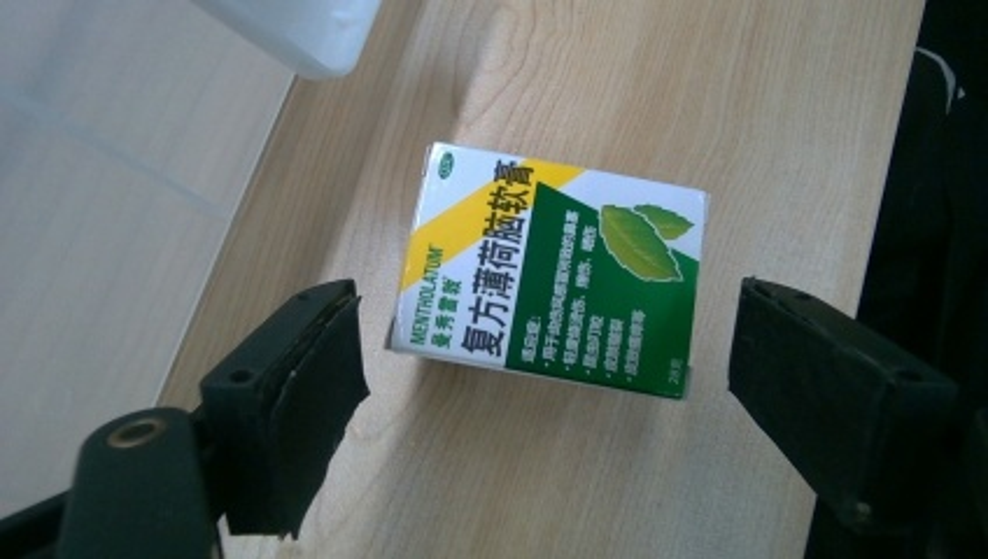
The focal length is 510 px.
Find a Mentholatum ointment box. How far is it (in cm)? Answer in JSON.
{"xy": [553, 257], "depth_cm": 10.6}
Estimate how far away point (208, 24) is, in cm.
16.0
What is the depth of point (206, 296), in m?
0.14
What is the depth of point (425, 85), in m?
0.16
